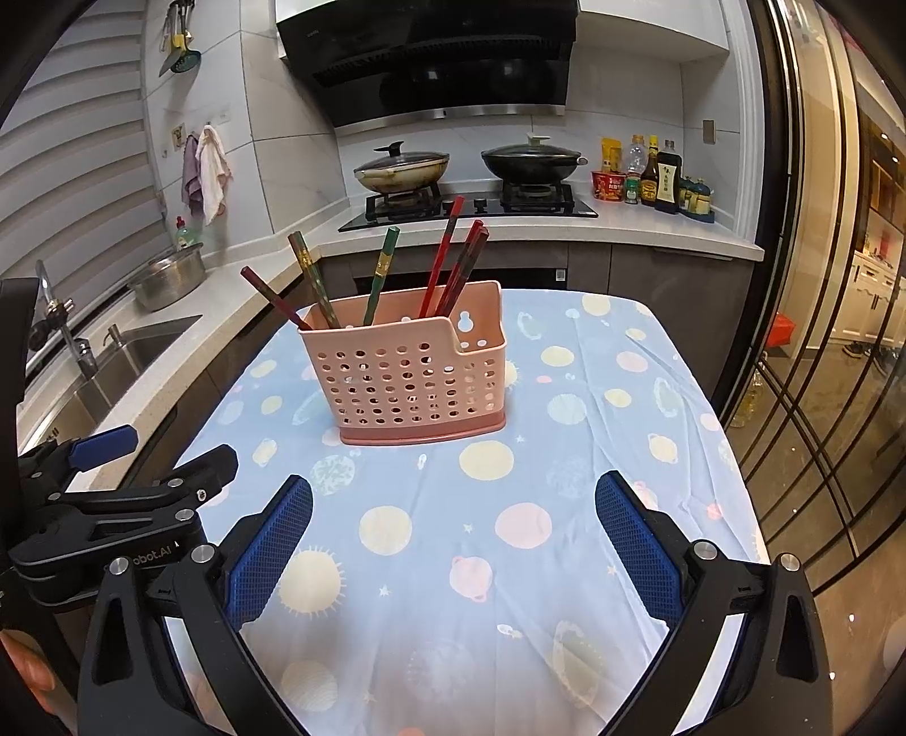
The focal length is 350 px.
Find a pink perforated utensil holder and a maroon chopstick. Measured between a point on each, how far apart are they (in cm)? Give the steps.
Pink perforated utensil holder: at (397, 381), depth ≈ 32.2 cm
Maroon chopstick: at (247, 272), depth ≈ 23.4 cm
Gap across the image ≈ 14.2 cm
Depth gap = 32.2 - 23.4 = 8.8 cm
Total distance = sqrt(gap across the image^2 + depth gap^2) = sqrt(14.2^2 + 8.8^2) = 16.7 cm
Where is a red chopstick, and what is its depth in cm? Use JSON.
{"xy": [460, 200], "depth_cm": 29.7}
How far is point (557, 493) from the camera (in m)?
0.306
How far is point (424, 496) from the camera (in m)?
0.318
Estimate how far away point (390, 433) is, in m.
0.366
